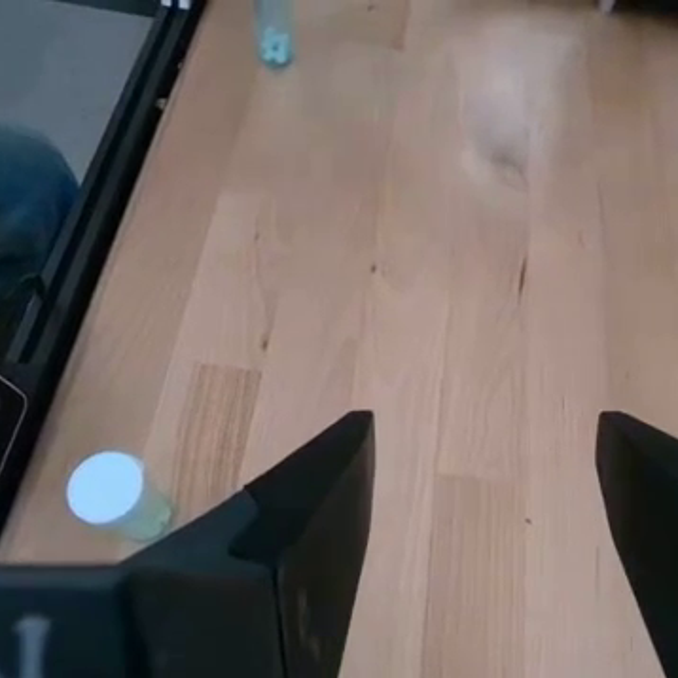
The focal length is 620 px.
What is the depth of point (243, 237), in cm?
35.8
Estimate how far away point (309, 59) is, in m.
0.428
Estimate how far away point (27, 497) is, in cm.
28.2
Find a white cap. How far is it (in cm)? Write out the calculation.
Position in the image: (107, 483)
Edge pixels: (67, 487), (142, 487)
Apparent span = 142 - 67 = 75 px
Real span ≈ 2.7 cm
Depth = focal length × real span / apparent span = 620 × 2.7 / 75 = 22.3 cm
